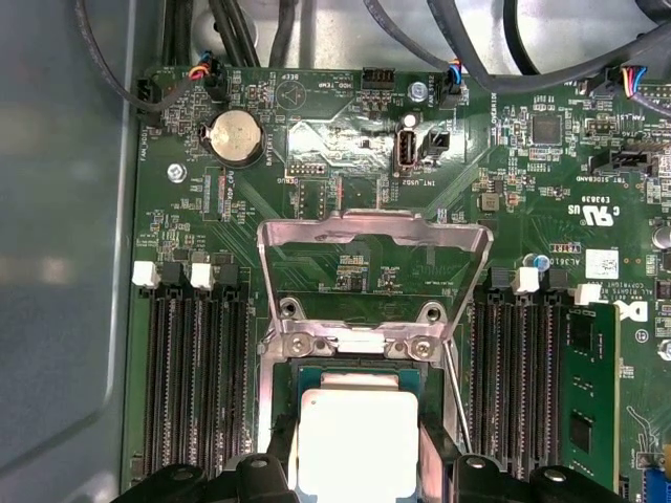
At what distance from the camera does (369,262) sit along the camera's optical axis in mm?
163

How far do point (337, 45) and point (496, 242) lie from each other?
4.25 inches

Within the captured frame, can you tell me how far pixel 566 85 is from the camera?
0.165 m

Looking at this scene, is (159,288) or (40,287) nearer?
(40,287)

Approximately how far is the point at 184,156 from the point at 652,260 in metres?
0.190

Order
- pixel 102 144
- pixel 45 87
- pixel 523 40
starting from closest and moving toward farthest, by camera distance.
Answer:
pixel 45 87
pixel 102 144
pixel 523 40

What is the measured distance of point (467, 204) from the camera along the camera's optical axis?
163mm

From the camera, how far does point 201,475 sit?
0.098 meters

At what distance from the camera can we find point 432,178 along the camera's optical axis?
16.4 centimetres

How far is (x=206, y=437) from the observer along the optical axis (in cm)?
15.8

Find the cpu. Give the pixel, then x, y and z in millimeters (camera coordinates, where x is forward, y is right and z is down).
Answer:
[356,441], at (149, 8, 67)

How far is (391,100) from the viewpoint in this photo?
0.543 feet

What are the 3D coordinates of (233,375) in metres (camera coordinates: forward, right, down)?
(0.159, -0.038, 0.046)

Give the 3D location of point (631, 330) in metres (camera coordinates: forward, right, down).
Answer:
(0.161, 0.117, 0.029)

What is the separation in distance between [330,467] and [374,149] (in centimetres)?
12.1

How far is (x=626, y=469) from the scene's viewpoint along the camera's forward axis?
15.9 centimetres

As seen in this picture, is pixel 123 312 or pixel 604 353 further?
pixel 123 312

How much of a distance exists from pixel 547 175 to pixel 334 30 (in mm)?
109
